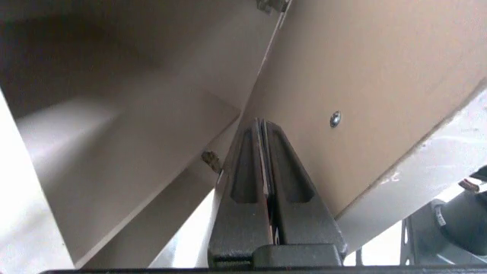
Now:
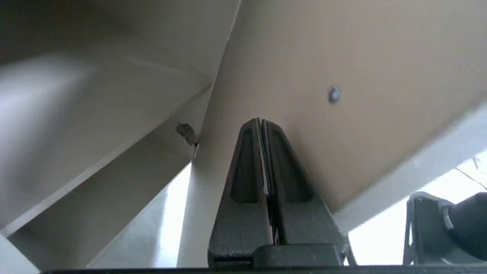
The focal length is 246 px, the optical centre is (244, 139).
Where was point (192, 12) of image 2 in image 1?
[218, 45]
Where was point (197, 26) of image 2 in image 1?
[223, 57]
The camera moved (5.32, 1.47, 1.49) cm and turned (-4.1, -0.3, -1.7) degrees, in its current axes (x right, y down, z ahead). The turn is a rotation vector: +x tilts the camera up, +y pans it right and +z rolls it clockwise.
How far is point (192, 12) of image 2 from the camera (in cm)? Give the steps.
Match in image 1: (218, 45)
Lens distortion: small
Without the rotation = (218, 45) rotated by (4.1, 0.3, 1.7) degrees = (222, 24)
Parallax in x = 222 - 192 = 30 px
Pixels from centre = 222 - 244 = -22 px
Depth = (focal length × move right - pixels from centre × move ahead) / parallax = (246 × 5.32 - (-22) × 1.49) / 30 = (1308.72 - (-32.78)) / 30 = 1341.5 / 30 = 44.7 cm
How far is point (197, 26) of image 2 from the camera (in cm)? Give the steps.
Match in image 1: (223, 57)
Lens distortion: small
Without the rotation = (223, 57) rotated by (4.1, 0.3, 1.7) degrees = (227, 36)
Parallax in x = 227 - 197 = 30 px
Pixels from centre = 227 - 244 = -17 px
Depth = (focal length × move right - pixels from centre × move ahead) / parallax = (246 × 5.32 - (-17) × 1.49) / 30 = (1308.72 - (-25.33)) / 30 = 1334.05 / 30 = 44.5 cm
